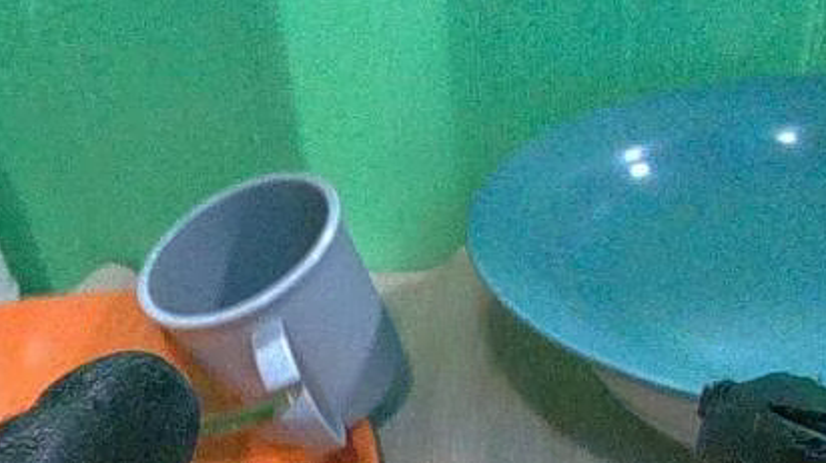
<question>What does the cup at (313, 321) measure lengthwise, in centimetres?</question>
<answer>10.2</answer>
